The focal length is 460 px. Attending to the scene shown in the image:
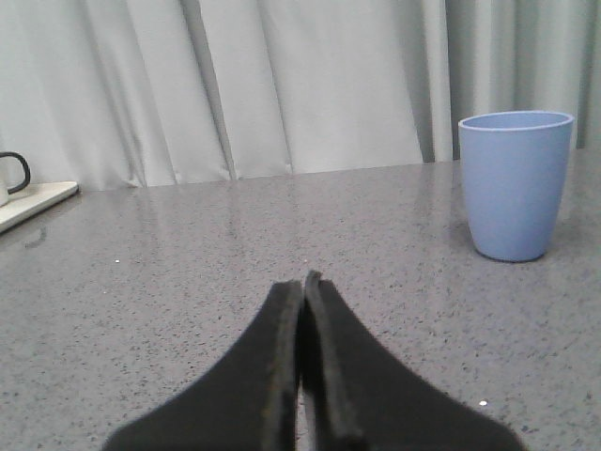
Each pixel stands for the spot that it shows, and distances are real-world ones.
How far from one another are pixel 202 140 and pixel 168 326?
1.358ft

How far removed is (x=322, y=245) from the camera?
432 mm

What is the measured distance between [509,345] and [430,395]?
0.23m

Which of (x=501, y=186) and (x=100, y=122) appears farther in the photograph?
(x=100, y=122)

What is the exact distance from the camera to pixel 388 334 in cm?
28.8

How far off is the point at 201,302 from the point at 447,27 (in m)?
0.53

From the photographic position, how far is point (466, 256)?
38.2 cm

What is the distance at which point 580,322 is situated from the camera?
28.0cm

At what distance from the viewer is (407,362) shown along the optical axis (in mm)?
261

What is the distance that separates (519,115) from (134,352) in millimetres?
343

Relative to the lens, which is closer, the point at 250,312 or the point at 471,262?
the point at 250,312

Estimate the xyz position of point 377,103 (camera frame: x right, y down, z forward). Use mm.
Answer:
(109, -145, 662)

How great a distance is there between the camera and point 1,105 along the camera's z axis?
710mm

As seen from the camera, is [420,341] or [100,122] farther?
[100,122]

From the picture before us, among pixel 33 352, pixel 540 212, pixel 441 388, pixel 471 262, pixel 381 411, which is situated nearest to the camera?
pixel 381 411

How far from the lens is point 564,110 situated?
0.66 metres

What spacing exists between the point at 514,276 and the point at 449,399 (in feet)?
1.00

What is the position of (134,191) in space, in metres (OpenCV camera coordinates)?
(-0.256, -0.021, 0.711)

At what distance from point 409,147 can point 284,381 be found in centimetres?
64.4

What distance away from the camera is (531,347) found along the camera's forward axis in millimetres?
263

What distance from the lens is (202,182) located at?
2.350ft

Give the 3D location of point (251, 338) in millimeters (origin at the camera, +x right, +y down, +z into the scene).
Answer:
(-9, 25, 86)

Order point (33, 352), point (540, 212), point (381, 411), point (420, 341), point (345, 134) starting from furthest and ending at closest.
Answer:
point (345, 134)
point (540, 212)
point (33, 352)
point (420, 341)
point (381, 411)
